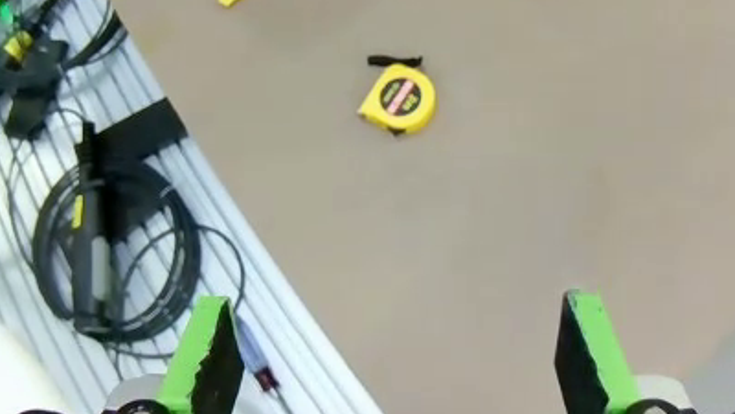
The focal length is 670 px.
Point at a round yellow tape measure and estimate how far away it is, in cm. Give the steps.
Location: (401, 98)
Endpoints: (395, 133), (399, 59)
Span in the image = √((399 - 395)² + (133 - 59)²) = 74 px
Actual span ≈ 7.3 cm
Distance from the camera = focal length · actual span / span in the image = 670 · 7.3 / 74 = 66.1 cm
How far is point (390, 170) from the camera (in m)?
0.620
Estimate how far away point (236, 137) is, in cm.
67.6
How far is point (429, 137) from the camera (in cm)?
62.3
